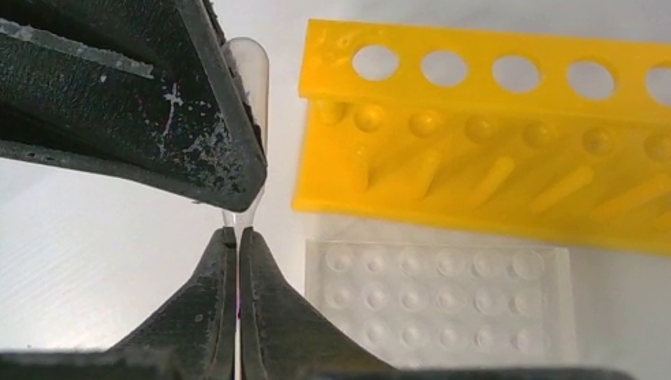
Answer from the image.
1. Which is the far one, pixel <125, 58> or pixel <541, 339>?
I'd go with pixel <541, 339>.
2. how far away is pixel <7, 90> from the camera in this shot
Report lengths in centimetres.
Roughly 10.1 cm from the viewpoint.
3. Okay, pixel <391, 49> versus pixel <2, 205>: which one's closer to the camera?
Should be pixel <391, 49>.
